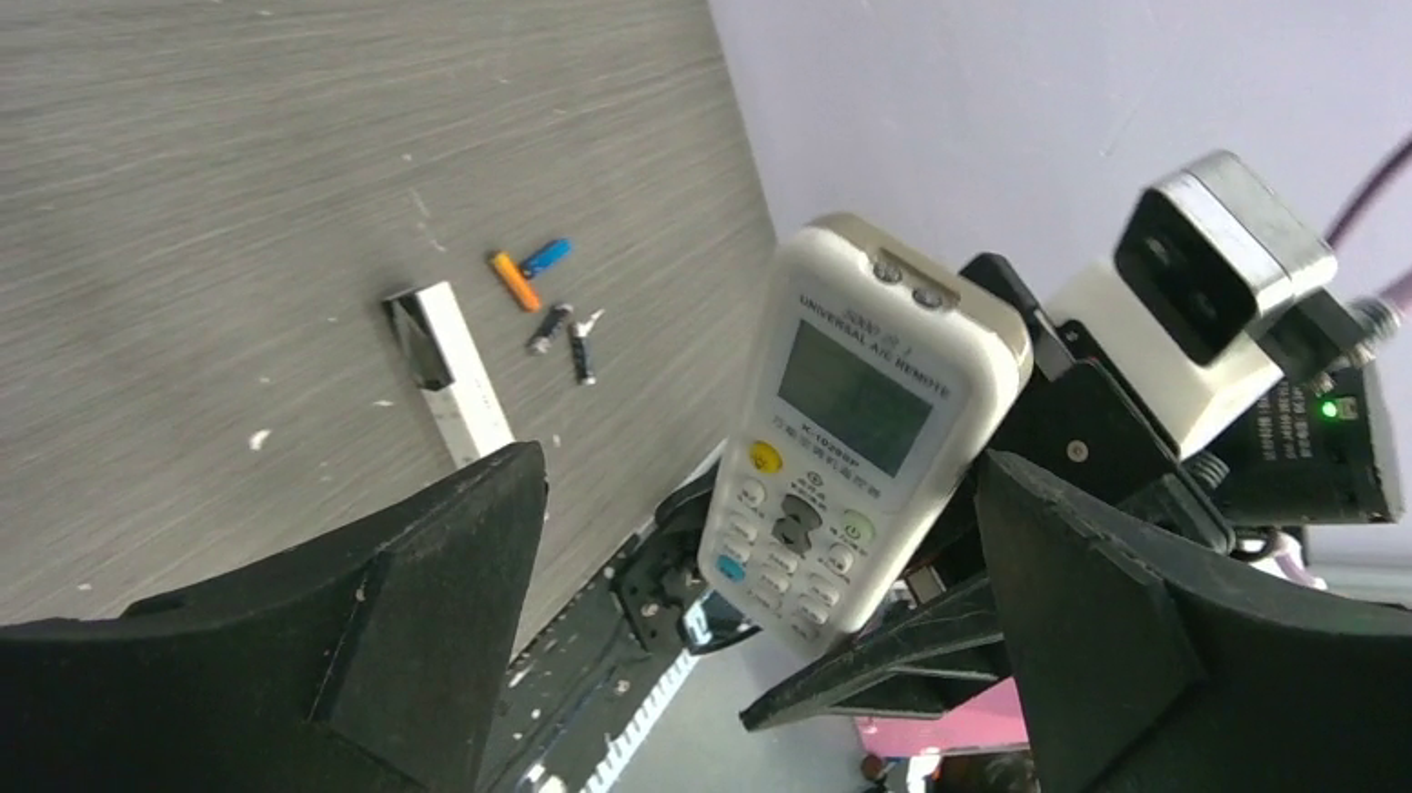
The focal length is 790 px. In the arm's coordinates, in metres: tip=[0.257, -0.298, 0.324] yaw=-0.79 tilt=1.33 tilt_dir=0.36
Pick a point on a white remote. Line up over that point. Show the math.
White remote: pixel (892, 361)
Going straight down, the gripper lands at: (94, 494)
Offset right in the picture ≈ -0.004 m
Offset up in the picture ≈ 0.014 m
Picture right, in the arm's axes = (cos(yaw), sin(yaw)) = (cos(-0.79), sin(-0.79)) = (0.704, -0.710)
Picture up, in the arm's axes = (-sin(yaw), cos(yaw)) = (0.710, 0.704)
Move = offset right × picture right + offset up × picture up = -0.004 × (0.704, -0.710) + 0.014 × (0.710, 0.704) = (0.007, 0.013) m
Target = tip + move = (0.257, -0.298) + (0.007, 0.013) = (0.264, -0.285) m
Length of the move = √(0.007² + 0.013²) = 0.015 m
Lined up before the move (within 0.02 m)? 0.015 < 0.02, so yes
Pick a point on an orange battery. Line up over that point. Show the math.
Orange battery: pixel (501, 260)
Going straight down, the gripper lands at: (94, 494)
Offset right in the picture ≈ 0.176 m
Offset up in the picture ≈ 0.148 m
Picture right, in the arm's axes = (cos(yaw), sin(yaw)) = (cos(-0.79), sin(-0.79)) = (0.704, -0.710)
Picture up, in the arm's axes = (-sin(yaw), cos(yaw)) = (0.710, 0.704)
Move = offset right × picture right + offset up × picture up = 0.176 × (0.704, -0.710) + 0.148 × (0.710, 0.704) = (0.229, -0.021) m
Target = tip + move = (0.257, -0.298) + (0.229, -0.021) = (0.486, -0.319) m
Length of the move = √(0.229² + (-0.021)²) = 0.230 m
Lined up before the move (within 0.02 m)? 0.230 ≥ 0.02, so no
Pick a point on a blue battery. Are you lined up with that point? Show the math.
Blue battery: pixel (554, 251)
Going straight down, the gripper lands at: (94, 494)
Offset right in the picture ≈ 0.218 m
Offset up in the picture ≈ 0.167 m
Picture right, in the arm's axes = (cos(yaw), sin(yaw)) = (cos(-0.79), sin(-0.79)) = (0.704, -0.710)
Picture up, in the arm's axes = (-sin(yaw), cos(yaw)) = (0.710, 0.704)
Move = offset right × picture right + offset up × picture up = 0.218 × (0.704, -0.710) + 0.167 × (0.710, 0.704) = (0.272, -0.037) m
Target = tip + move = (0.257, -0.298) + (0.272, -0.037) = (0.529, -0.335) m
Length of the move = √(0.272² + (-0.037)²) = 0.275 m
Lined up (within 0.02 m)? 0.275 ≥ 0.02, so no
